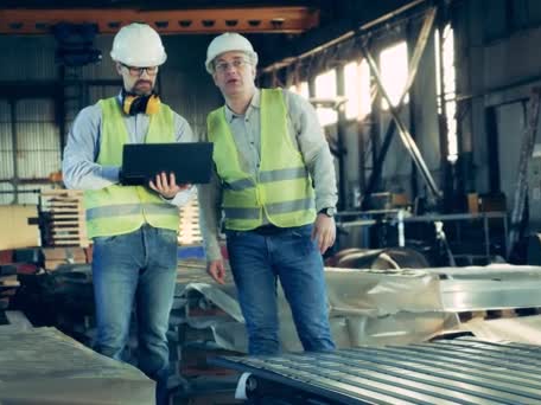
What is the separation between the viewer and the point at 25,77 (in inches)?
1097

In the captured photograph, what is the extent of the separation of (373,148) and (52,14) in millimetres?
7031

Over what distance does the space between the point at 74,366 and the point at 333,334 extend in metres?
2.63

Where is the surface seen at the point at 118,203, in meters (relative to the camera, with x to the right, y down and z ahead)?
(-0.62, 0.00, 4.24)

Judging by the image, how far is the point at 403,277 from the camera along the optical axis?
17.2 feet

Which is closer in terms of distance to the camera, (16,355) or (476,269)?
(16,355)

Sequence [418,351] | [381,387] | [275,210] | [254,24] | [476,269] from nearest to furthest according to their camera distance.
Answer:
[381,387] < [418,351] < [275,210] < [476,269] < [254,24]

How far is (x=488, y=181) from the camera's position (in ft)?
56.1

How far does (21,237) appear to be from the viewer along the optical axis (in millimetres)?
10808

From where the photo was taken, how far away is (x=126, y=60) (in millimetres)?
4238

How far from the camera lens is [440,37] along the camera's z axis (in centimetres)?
1814

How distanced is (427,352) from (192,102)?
25750 mm

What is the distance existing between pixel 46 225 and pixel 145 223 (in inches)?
310

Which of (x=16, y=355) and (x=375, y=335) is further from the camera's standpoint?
(x=375, y=335)

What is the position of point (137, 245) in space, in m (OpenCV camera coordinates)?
(-0.54, 0.18, 4.22)

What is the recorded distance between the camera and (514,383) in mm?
2369

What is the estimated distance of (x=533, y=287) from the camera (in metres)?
5.90

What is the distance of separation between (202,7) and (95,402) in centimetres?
1759

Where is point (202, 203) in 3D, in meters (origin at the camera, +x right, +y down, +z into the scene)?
(-0.30, 0.00, 4.51)

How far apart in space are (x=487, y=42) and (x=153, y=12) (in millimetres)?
6285

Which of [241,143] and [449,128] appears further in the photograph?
[449,128]

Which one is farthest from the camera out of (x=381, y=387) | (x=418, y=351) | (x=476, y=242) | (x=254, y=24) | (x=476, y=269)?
(x=254, y=24)

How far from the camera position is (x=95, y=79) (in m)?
28.1
